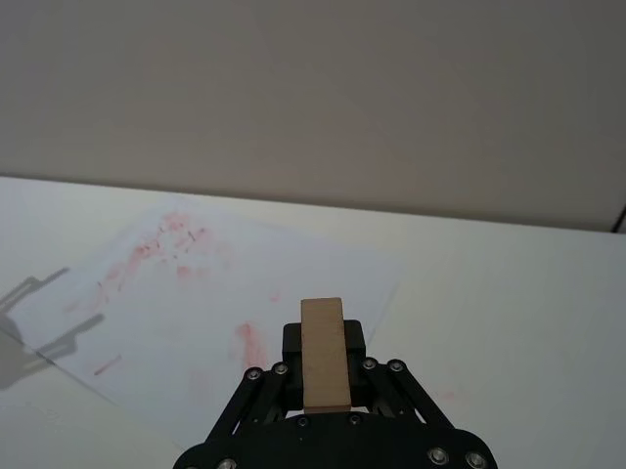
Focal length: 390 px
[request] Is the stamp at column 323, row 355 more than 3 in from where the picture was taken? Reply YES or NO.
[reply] YES
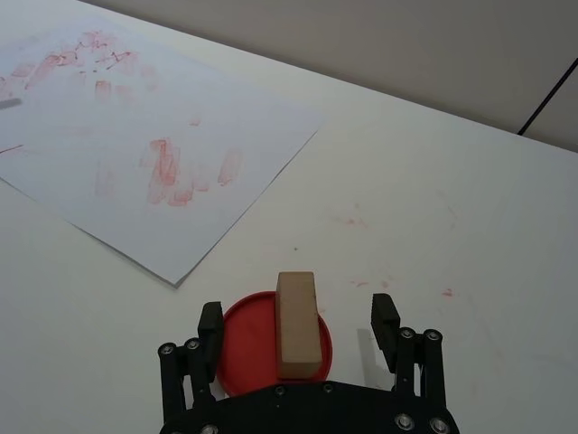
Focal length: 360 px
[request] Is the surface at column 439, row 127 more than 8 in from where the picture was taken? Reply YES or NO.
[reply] YES
